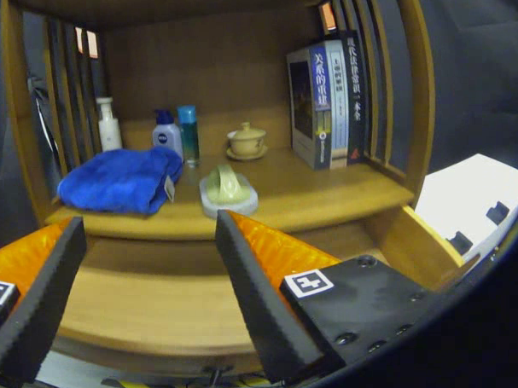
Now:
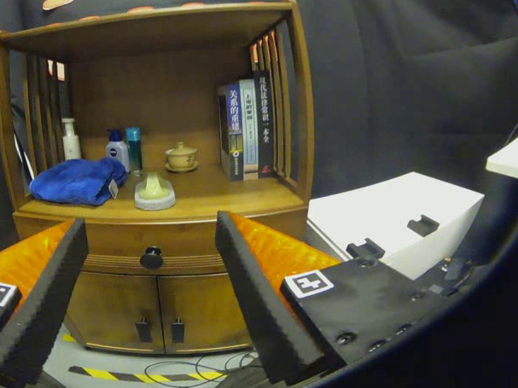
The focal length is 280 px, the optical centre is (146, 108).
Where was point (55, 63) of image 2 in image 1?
[85, 32]
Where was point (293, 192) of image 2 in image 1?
[399, 182]
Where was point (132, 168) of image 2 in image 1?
[186, 157]
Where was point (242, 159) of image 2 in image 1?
[330, 141]
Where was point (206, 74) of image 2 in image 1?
[270, 40]
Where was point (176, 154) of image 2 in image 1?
[241, 138]
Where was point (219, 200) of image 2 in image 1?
[311, 198]
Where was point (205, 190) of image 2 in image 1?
[283, 185]
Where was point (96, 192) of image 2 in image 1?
[149, 197]
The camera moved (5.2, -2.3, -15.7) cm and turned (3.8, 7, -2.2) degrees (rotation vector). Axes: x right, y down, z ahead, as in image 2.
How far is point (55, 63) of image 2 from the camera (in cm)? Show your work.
In image 1: (85, 32)
Lens distortion: too large to triangulate
Depth by eye ≈ 78.2 cm
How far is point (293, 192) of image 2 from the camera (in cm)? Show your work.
In image 1: (399, 182)
Lens distortion: too large to triangulate
Depth by eye ≈ 47.2 cm
